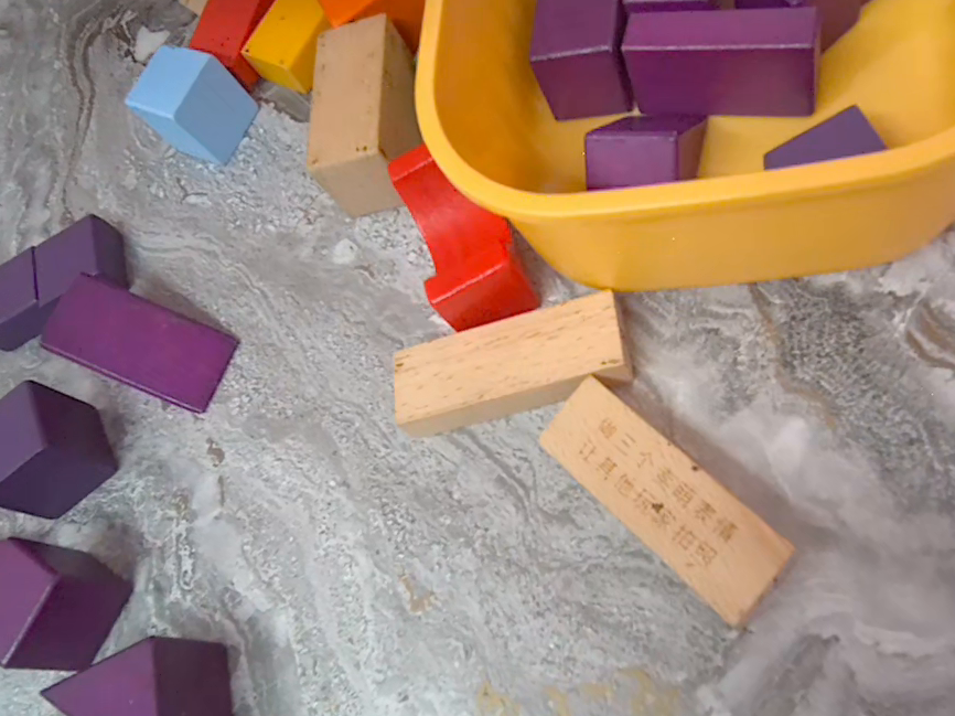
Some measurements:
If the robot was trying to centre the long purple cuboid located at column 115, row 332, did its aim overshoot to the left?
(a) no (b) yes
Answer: (a)
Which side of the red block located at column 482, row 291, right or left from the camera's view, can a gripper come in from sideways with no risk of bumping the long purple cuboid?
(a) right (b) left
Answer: (a)
